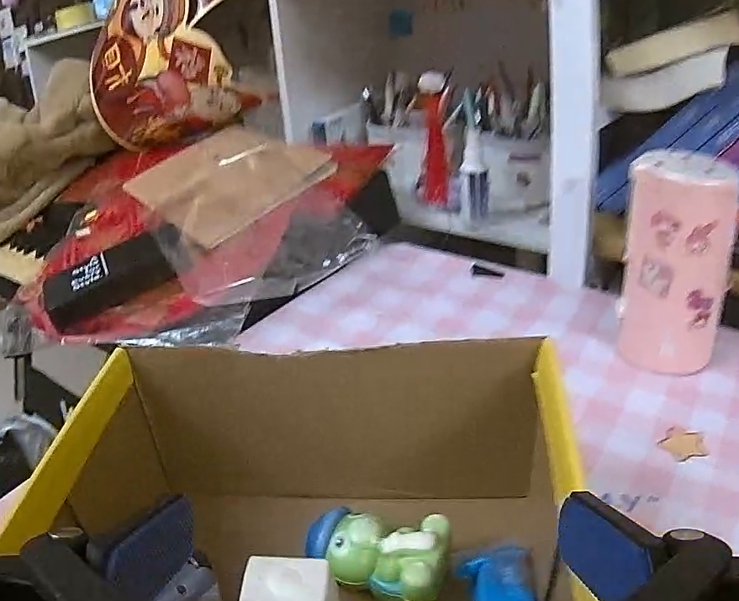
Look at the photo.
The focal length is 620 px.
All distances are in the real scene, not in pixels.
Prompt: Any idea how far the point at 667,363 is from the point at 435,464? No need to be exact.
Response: Approximately 236 mm.

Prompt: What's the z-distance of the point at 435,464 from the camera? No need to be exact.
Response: Approximately 365 mm.

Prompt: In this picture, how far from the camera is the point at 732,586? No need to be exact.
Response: Approximately 74 mm.

